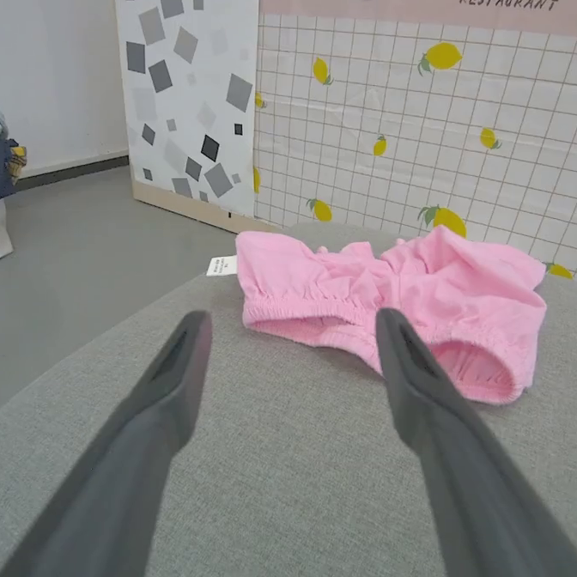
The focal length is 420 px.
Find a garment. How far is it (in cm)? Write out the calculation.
Pixel: (457, 282)
Edge pixels: (237, 249), (537, 336)
Size in pixels = √((537 − 237)² + (336 − 249)²) = 312 px
Actual size ≈ 23.6 cm
Depth = focal length × actual size ÷ size in pixels = 420 × 23.6 ÷ 312 = 31.8 cm
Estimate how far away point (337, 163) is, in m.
1.078
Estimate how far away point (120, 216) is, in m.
1.510
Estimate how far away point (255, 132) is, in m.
1.166
